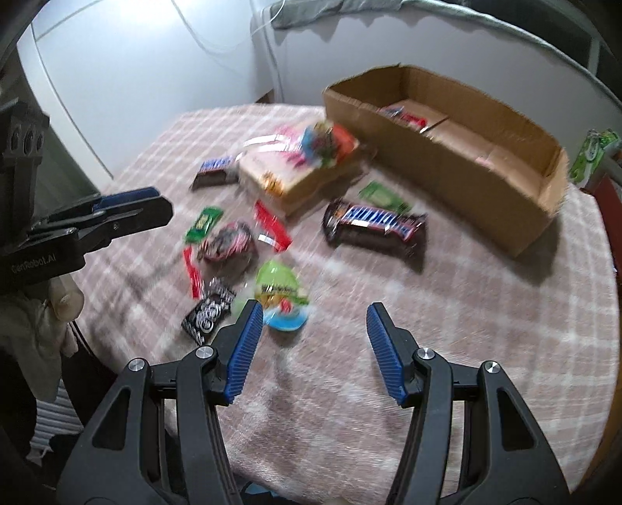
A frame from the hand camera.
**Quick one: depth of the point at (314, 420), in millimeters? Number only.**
121

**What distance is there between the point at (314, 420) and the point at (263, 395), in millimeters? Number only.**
37

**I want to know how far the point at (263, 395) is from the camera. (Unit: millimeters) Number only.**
133

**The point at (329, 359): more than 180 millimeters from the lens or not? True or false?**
False

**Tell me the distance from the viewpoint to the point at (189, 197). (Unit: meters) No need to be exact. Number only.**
0.25

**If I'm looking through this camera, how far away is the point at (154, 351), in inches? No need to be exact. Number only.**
6

